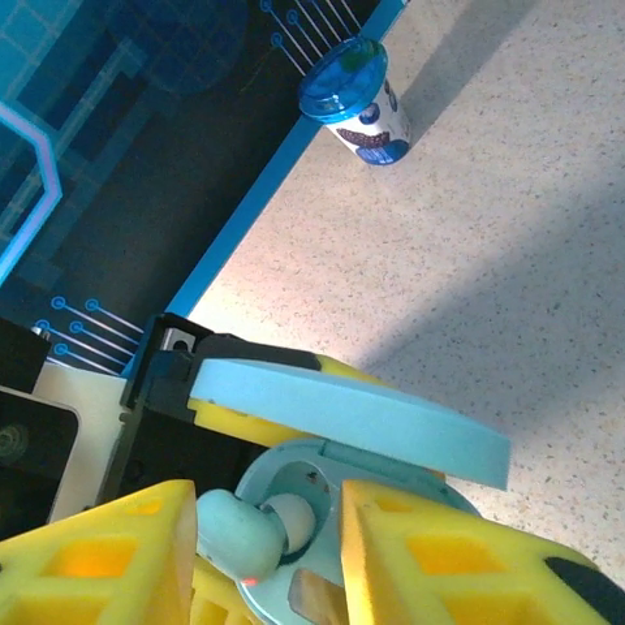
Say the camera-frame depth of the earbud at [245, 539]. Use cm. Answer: about 9.0cm
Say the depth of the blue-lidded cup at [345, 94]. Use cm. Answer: about 48.5cm
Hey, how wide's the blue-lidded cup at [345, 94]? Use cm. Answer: about 8.2cm
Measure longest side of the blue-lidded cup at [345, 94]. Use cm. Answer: about 12.3cm
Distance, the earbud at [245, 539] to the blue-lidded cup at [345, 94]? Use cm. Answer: about 47.7cm
